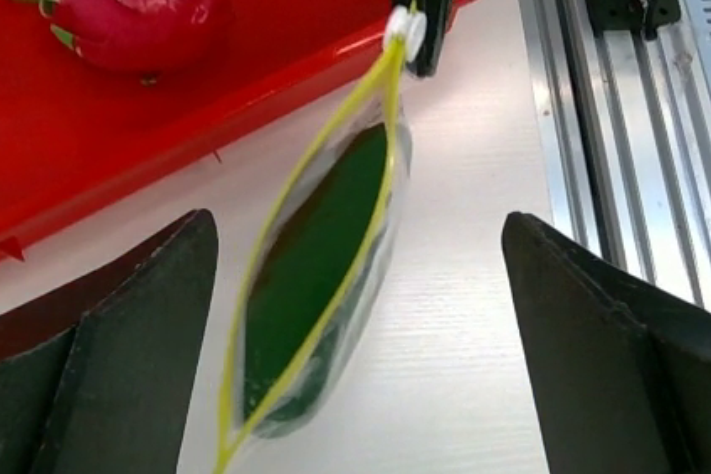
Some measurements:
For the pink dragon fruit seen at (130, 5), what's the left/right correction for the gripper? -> 15 cm to the left
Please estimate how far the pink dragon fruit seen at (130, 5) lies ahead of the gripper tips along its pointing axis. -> 25 cm
